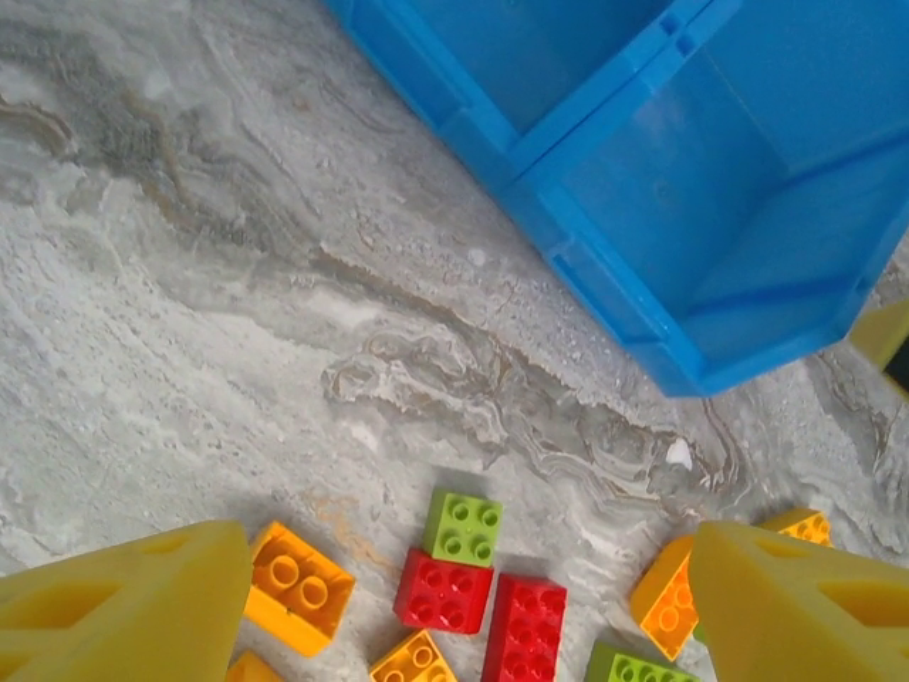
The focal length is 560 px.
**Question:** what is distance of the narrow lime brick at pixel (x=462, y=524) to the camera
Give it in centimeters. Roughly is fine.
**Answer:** About 27 centimeters.

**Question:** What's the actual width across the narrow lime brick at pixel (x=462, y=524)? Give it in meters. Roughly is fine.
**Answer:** About 0.04 meters.

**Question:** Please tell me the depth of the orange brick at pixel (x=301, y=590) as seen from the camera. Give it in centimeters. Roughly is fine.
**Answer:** About 23 centimeters.

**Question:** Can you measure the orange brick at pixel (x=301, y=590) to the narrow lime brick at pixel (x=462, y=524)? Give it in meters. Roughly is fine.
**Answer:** About 0.08 meters.

